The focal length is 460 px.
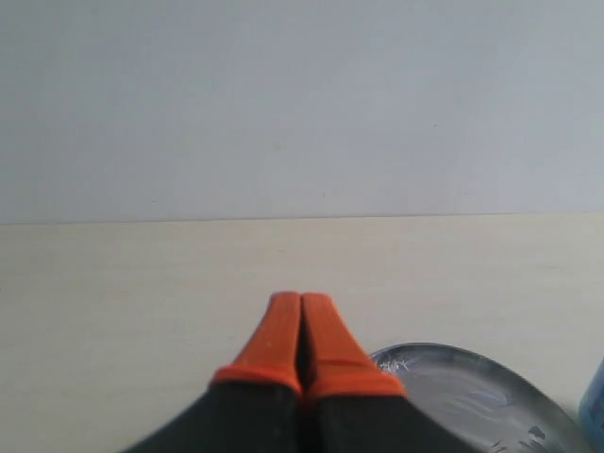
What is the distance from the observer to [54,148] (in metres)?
0.573

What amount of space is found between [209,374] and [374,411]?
1.426 feet

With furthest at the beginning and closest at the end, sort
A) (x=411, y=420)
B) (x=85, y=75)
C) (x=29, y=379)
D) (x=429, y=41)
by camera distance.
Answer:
(x=429, y=41)
(x=85, y=75)
(x=29, y=379)
(x=411, y=420)

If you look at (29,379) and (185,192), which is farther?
(185,192)

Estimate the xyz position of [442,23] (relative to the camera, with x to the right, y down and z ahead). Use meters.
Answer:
(0.177, -0.227, 0.583)

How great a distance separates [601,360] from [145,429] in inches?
19.96

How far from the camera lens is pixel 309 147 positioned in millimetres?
643

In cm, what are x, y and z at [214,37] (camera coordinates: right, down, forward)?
(-9.8, -19.4, 53.7)

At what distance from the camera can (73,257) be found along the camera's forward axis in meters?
0.588

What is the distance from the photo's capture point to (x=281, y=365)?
82 millimetres

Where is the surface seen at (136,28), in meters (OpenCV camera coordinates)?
(-0.180, -0.195, 0.516)

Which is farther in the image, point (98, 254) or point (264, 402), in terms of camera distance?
point (98, 254)

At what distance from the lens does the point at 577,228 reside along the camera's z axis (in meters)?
0.790

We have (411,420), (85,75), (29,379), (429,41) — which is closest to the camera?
(411,420)

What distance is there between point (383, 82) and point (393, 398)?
57.8cm

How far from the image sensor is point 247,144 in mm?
622

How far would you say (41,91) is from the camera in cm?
53.1

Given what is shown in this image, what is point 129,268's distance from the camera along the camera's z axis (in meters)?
0.582

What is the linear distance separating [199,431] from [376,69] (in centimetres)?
58.5

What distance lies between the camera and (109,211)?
63.9 cm

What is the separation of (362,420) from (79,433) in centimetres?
42.6

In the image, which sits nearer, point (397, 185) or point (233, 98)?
point (233, 98)

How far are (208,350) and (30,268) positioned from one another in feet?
0.818
